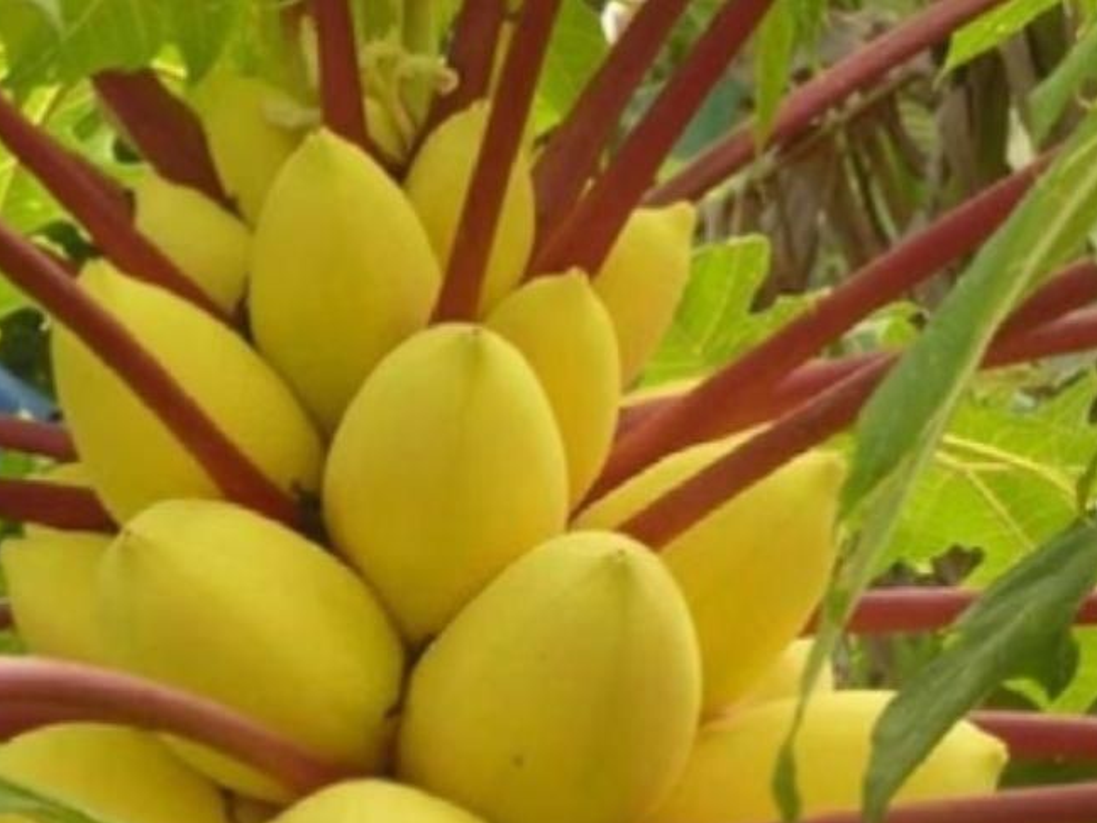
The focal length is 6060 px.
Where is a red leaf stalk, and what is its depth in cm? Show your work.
Location: (818, 327)
Edges: (603, 481), (1038, 175)
Apparent span = √((1038 − 603)² + (481 − 175)²) = 532 px
Real span ≈ 24.0 cm
Distance = focal length × real span / apparent span = 6060 × 24.0 / 532 = 273.4 cm
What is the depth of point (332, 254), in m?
2.756
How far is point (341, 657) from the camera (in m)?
2.662
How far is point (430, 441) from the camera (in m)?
2.668
